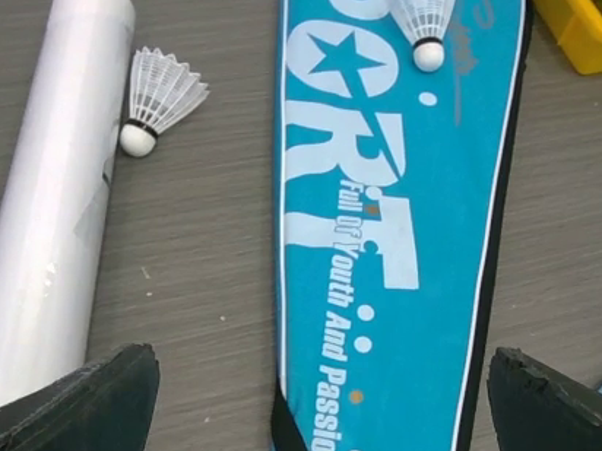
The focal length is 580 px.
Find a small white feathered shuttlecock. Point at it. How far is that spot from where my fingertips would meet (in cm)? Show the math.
Where the fingertips would meet: pixel (321, 359), depth ≈ 14.9 cm
Small white feathered shuttlecock: pixel (423, 0), depth ≈ 50.0 cm
Forward = object depth - fingertip depth = 50.0 - 14.9 = 35.1 cm
Right of the fingertips ≈ 8.1 cm
Down from the fingertips ≈ -27.2 cm
Straight-line distance = √(forward² + right² + down²) = √(35.1² + 8.1² + (-27.2)²) = 45.1 cm
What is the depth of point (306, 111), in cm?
47.5
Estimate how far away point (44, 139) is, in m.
0.383
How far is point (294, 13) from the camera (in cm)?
52.7
